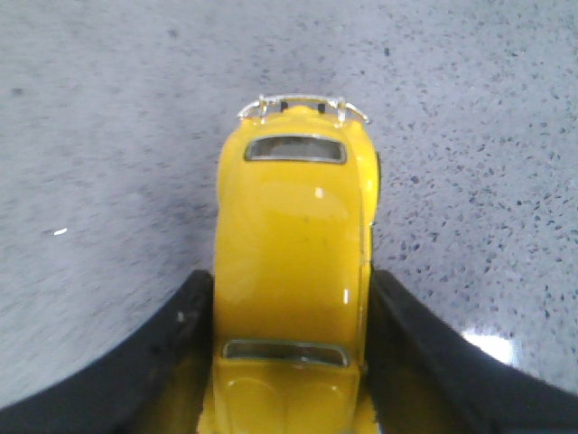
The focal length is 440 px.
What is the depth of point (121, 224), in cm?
21.1
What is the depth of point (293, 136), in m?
0.114
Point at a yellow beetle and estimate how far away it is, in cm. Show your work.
Location: (298, 187)
Opposite edges: (215, 263), (369, 265)
Apparent span = √((369 − 215)² + (265 − 263)²) = 154 px
Physical span ≈ 3.5 cm
Depth = focal length × physical span / apparent span = 440 × 3.5 / 154 = 10.0 cm
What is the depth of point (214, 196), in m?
0.208
